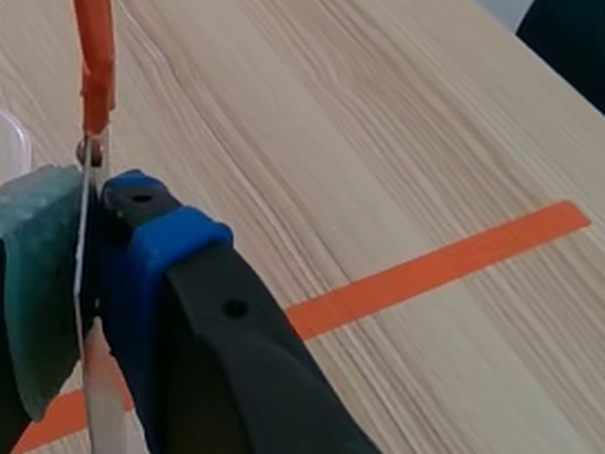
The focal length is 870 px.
<question>At what distance from the camera does the surface at <312, 419> appear, in millimetres?</question>
<answer>~74 millimeters.</answer>
<question>Could you estimate how far the surface at <374, 265> is from the camera, in millimetres?</question>
<answer>~462 millimeters.</answer>
<question>Depth-wise, which is further back, the surface at <572, 285> or the surface at <303, 23>?</question>
<answer>The surface at <303, 23>.</answer>
<question>depth from camera for the surface at <334, 265>
(Unit: millimetres)</question>
<answer>~460 millimeters.</answer>
<question>So how far away from us is the surface at <454, 412> in this picture, in millimetres?</question>
<answer>~415 millimeters.</answer>
<question>How far from the surface at <303, 23> is the surface at <572, 285>, in millimetres?</question>
<answer>~242 millimeters.</answer>
<question>camera to the surface at <356, 159> distance pls
(Unit: millimetres)</question>
<answer>~508 millimeters.</answer>
